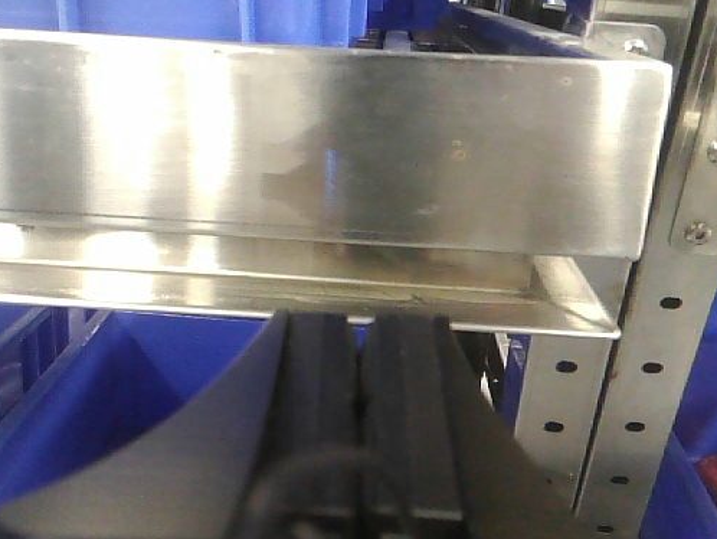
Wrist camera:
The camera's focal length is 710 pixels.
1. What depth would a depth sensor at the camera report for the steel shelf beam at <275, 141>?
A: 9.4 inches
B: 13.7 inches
A
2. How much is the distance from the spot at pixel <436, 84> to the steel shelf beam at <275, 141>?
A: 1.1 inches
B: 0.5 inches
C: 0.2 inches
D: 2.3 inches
D
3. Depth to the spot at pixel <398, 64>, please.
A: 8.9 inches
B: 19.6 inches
A
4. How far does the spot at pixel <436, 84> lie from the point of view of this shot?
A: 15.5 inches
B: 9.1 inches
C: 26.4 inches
B
